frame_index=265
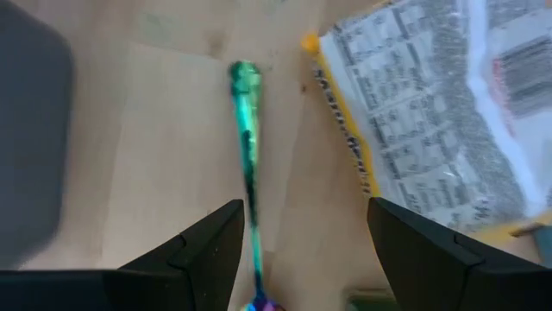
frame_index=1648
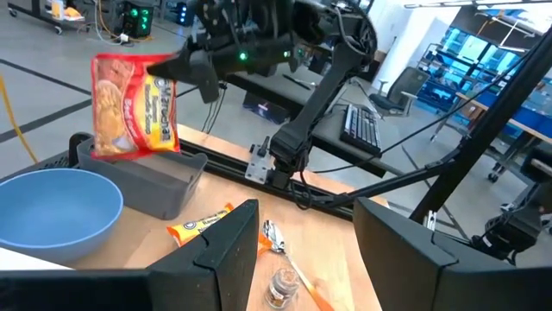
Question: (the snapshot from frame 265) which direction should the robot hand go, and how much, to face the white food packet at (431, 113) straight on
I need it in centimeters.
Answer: 4.9 cm to the right and 3.5 cm up in the gripper's frame.

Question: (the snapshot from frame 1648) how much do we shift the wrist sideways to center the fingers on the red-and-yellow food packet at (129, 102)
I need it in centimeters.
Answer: I'd say 21.8 cm to the left.

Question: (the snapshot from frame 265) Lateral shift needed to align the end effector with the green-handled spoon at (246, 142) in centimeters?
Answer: It comes to 2.7 cm to the left.

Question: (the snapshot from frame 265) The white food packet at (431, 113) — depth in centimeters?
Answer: 10.8 cm, roughly.

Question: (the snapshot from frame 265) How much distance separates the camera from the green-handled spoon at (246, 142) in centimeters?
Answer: I'd estimate 14.7 cm.

